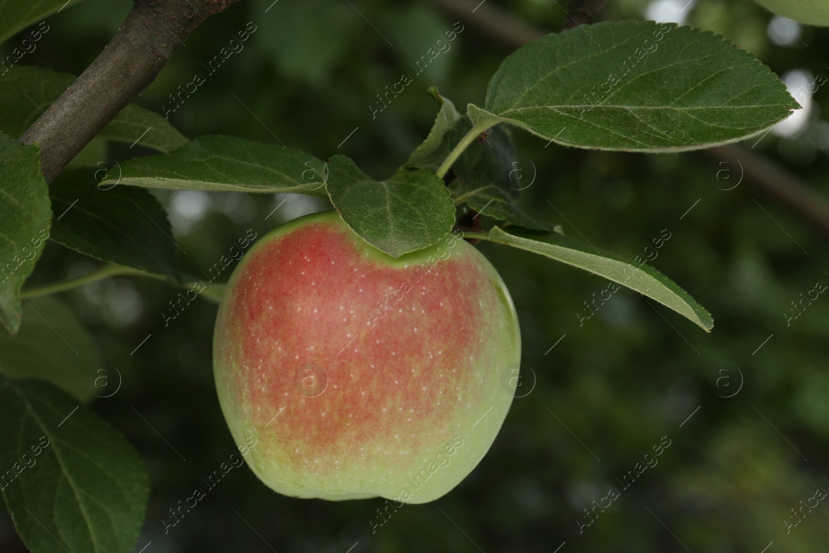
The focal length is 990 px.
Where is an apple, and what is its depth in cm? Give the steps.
Location: (362, 363)
Opposite edges: (215, 338), (514, 388)
Size in pixels = sqrt((514 - 215)^2 + (388 - 338)^2) = 303 px
Actual size ≈ 7.4 cm
Depth = focal length * actual size / size in pixels = 990 * 7.4 / 303 = 24.2 cm
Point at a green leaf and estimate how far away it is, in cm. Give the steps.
Location: (636, 88)
Opposite edges: (489, 83), (787, 93)
Size in pixels = sqrt((787 - 489)^2 + (93 - 83)^2) = 298 px
Actual size ≈ 7.1 cm
Depth = focal length * actual size / size in pixels = 990 * 7.1 / 298 = 23.6 cm
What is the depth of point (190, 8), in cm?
23.1
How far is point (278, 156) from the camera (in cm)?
24.3
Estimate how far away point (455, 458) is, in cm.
25.4
